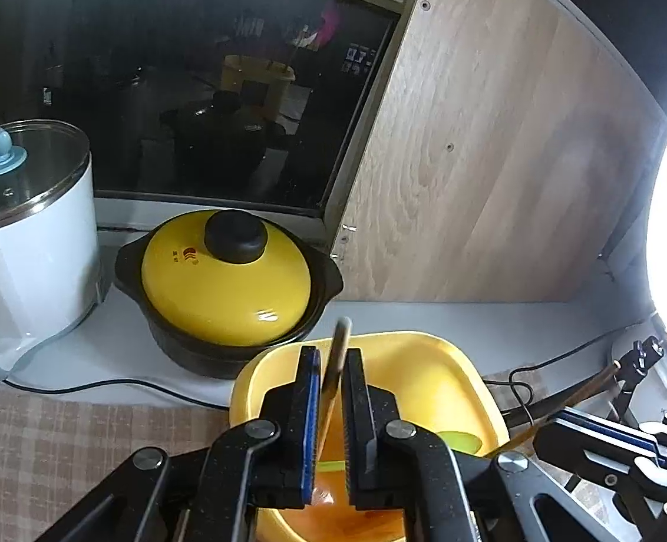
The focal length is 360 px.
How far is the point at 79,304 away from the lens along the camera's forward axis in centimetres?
26.3

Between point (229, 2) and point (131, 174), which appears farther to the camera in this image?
point (131, 174)

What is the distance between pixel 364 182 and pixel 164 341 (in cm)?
23.0

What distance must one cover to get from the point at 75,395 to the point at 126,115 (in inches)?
11.47

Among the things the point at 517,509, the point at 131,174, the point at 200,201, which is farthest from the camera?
the point at 200,201

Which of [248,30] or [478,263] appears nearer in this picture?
[248,30]

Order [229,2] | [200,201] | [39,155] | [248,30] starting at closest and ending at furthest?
[39,155] < [229,2] < [248,30] < [200,201]

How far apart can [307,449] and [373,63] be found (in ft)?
1.293

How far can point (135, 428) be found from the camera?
23.6 centimetres

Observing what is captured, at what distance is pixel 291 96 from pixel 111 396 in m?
0.350

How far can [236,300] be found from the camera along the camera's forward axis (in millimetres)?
254

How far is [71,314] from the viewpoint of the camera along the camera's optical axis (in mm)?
256

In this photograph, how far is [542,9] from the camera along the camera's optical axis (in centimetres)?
25.7

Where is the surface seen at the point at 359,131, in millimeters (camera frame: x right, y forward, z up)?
(30, 396, 160)

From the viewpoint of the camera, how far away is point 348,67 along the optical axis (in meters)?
0.356

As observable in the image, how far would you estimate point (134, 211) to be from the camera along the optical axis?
38.8 centimetres

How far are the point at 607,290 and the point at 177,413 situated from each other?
3.295 ft

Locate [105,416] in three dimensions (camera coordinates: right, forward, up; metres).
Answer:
(-0.181, 0.231, -0.117)

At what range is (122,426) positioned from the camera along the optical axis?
232mm

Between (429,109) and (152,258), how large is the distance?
275mm

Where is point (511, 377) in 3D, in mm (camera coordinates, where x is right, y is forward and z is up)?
(232, 417, -139)

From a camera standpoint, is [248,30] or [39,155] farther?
[248,30]

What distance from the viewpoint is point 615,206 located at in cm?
48.8
